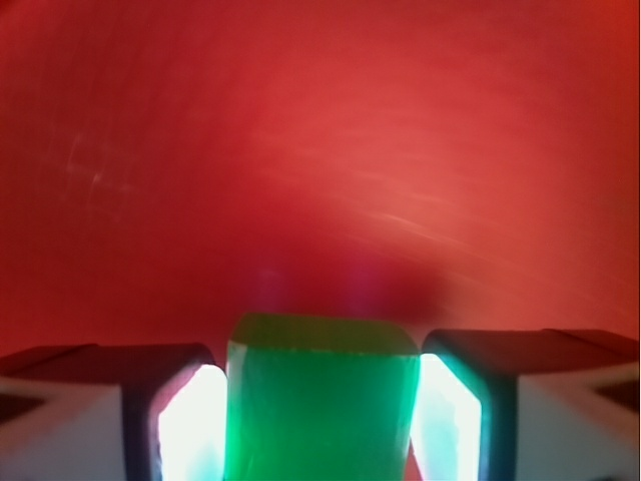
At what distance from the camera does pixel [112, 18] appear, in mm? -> 81 mm
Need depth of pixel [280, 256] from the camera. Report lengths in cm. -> 9.2 cm
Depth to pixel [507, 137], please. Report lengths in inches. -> 3.5 in
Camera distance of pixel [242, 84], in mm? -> 84 mm
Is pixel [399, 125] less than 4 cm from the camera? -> no
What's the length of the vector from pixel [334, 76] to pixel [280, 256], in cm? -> 4.9 cm
